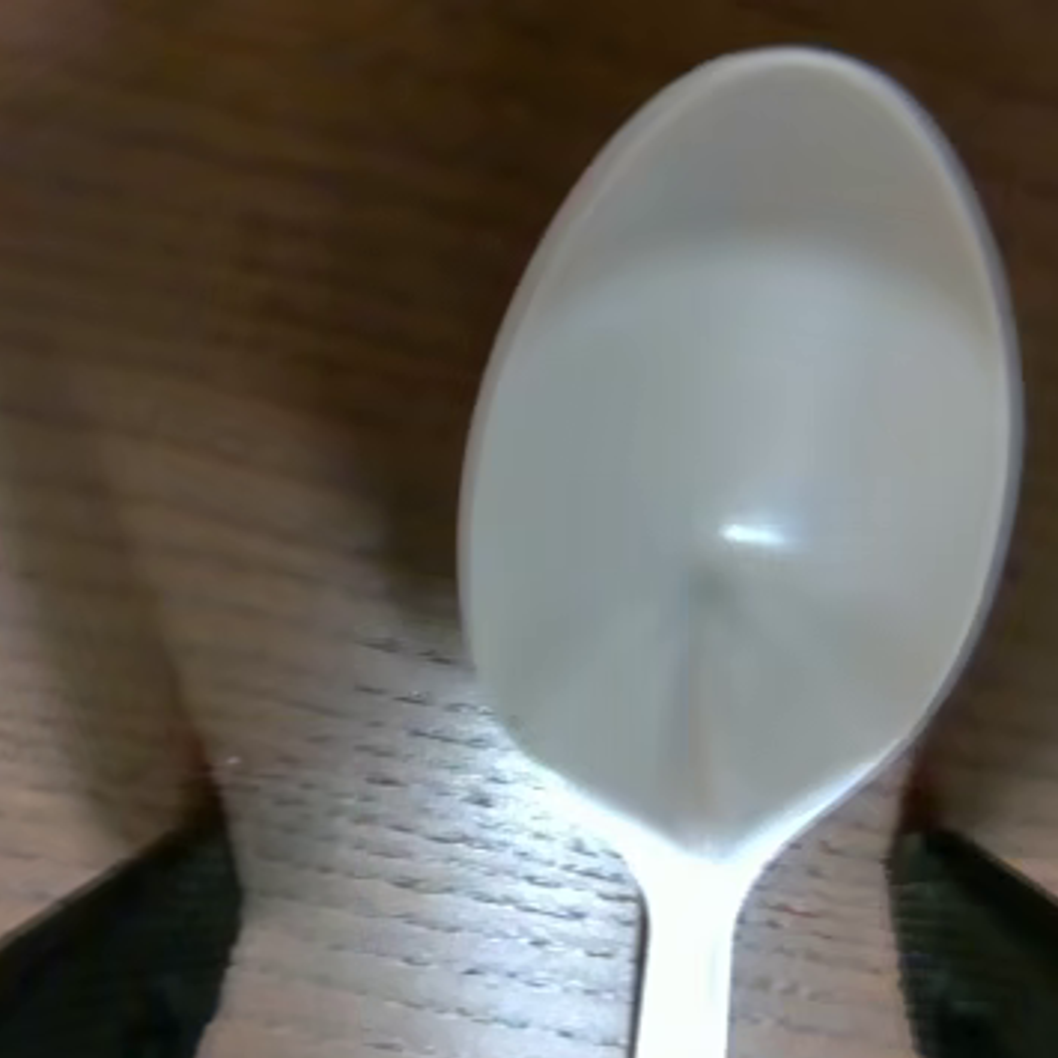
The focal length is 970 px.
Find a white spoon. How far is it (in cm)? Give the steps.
Pixel: (746, 421)
Endpoints: (622, 853), (869, 69)
Size in the image = sqrt((869 - 622)**2 + (853 - 69)**2) = 822 px
Actual size ~ 6.3 cm
Distance = focal length * actual size / size in the image = 970 * 6.3 / 822 = 7.4 cm
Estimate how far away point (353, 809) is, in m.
0.093
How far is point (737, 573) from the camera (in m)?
0.074
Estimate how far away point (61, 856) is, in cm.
9.5
